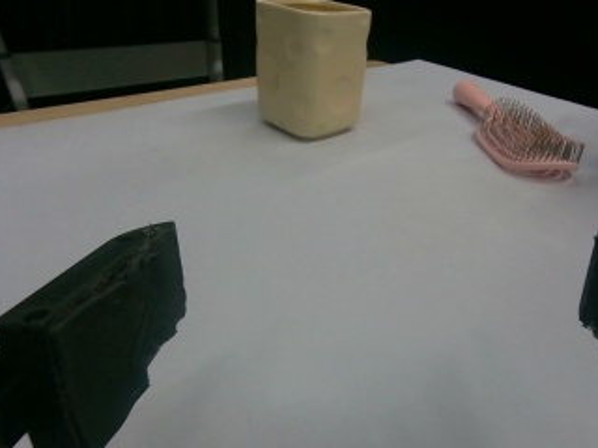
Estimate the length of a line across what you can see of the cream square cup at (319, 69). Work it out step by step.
Actual size ≈ 9.9 cm
Edge pixels: (256, 69), (365, 69)
Size in the image = 365 − 256 = 109 px
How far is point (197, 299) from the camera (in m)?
0.204
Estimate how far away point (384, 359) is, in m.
0.185
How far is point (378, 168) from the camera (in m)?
0.348
